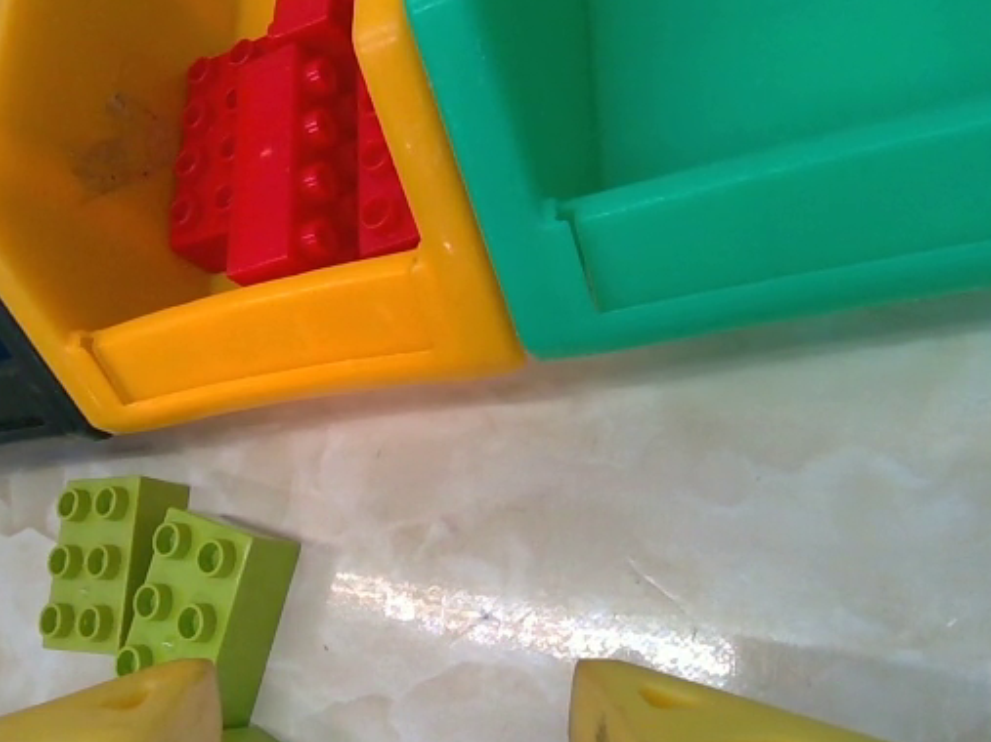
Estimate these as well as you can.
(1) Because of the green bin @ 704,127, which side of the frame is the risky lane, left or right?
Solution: Right
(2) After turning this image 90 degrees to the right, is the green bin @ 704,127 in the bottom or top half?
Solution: Bottom
